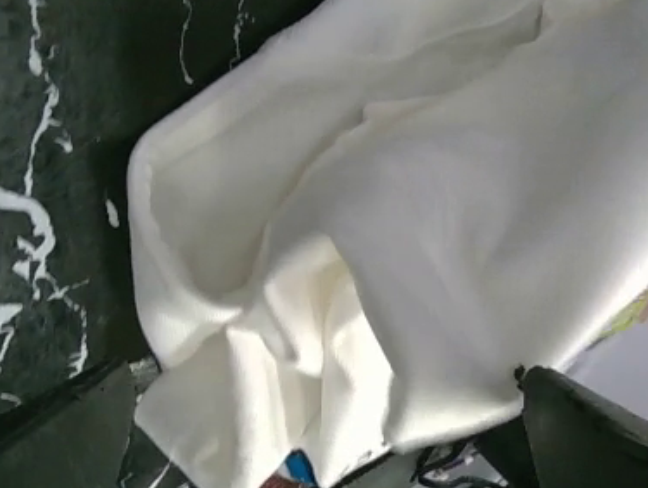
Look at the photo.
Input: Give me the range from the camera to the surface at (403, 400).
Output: Approx. 13.9 cm.
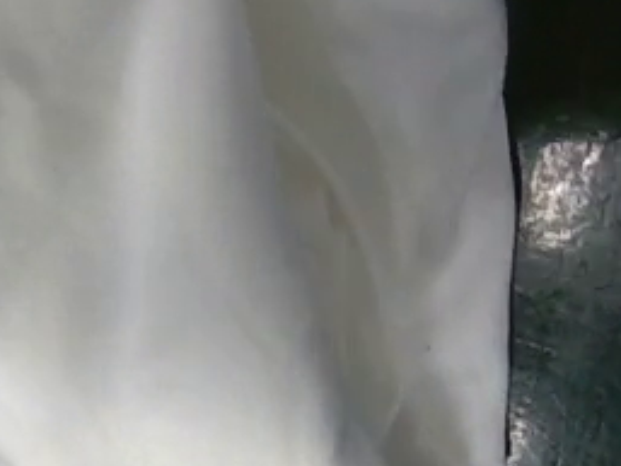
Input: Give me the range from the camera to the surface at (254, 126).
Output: Approx. 13.6 cm.
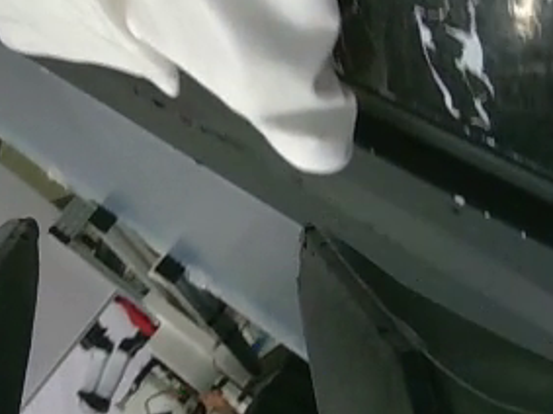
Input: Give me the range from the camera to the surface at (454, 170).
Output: Approx. 25.9 cm.
